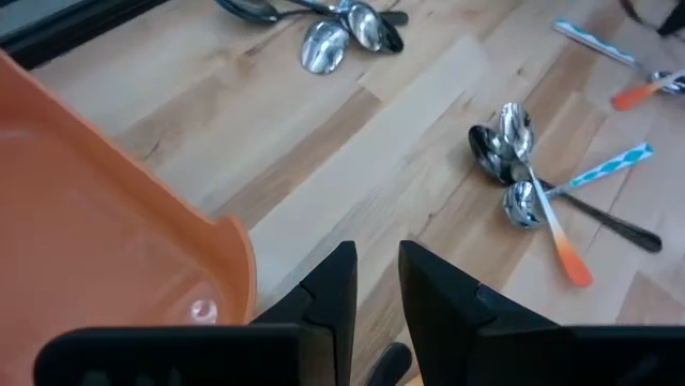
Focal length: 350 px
Input: To move the shiny spoon at pixel column 515, row 118 off the picture by the shortest route, should it be slid left or right?
Output: Right.
Input: Suppose a grasp at the current spot misses the shiny spoon at pixel column 515, row 118. Seen from the camera, which side of the empty grasp is the shiny spoon at pixel column 515, row 118 on, right or left?
Output: Right.
Input: With a gradient filter shading the lower part of the frame, which of the shiny spoon at pixel column 515, row 118 or the silver spoon at pixel column 326, row 36 receives heavier shading?
Output: The shiny spoon.
Input: With y measured upward from the image's bottom edge, is the y of the silver spoon at pixel column 326, row 36 less than the y of the shiny spoon at pixel column 515, row 118?
Output: No.
